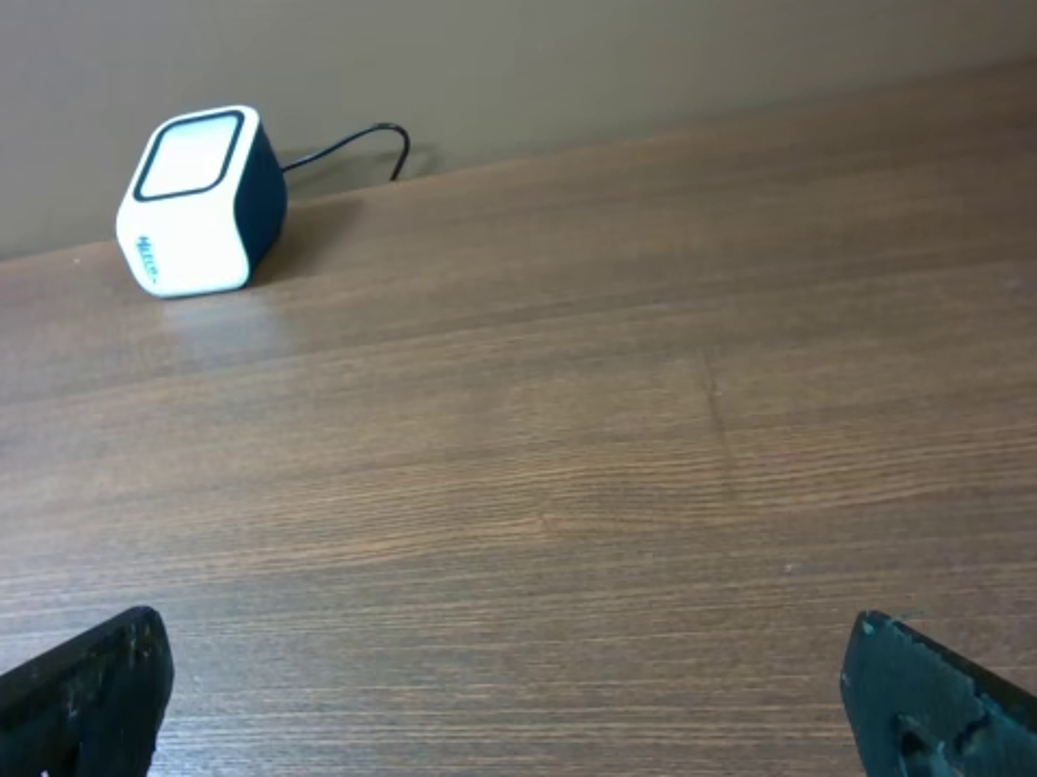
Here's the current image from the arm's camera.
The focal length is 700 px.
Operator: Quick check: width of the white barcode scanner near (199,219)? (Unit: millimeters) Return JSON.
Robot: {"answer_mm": 111}
